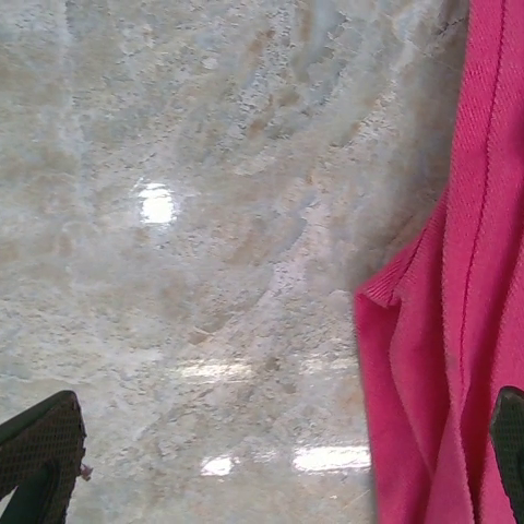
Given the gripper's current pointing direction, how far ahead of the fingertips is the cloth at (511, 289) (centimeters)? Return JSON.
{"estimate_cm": 7.3}

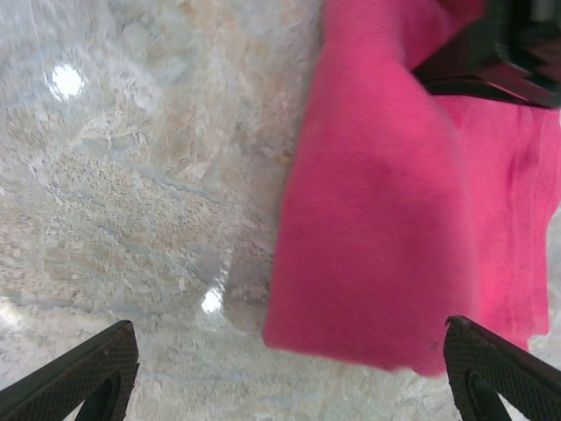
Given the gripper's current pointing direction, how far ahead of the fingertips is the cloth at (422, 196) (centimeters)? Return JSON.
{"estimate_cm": 6.1}

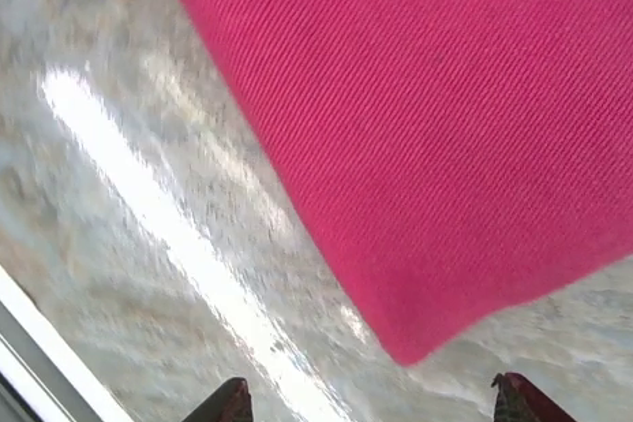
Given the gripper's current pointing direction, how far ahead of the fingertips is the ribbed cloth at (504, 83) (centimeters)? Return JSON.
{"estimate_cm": 6.5}

